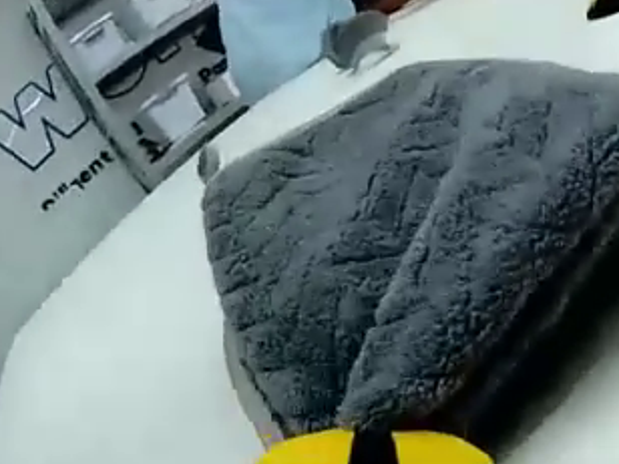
Give me the depth of the grey towel located at (443, 229).
11.9 cm.

Could you estimate how far the spot at pixel (109, 81) is from the camera?
212.6 cm.

So is the spot at pixel (236, 175) further from the camera than 50 cm, would you say?
No.

Find which of the spot at pixel (169, 254) and the spot at pixel (427, 370) lies farther from the camera.
The spot at pixel (169, 254).

How far does the spot at pixel (298, 272) lie from the point of view of this shot?
15.2 cm.

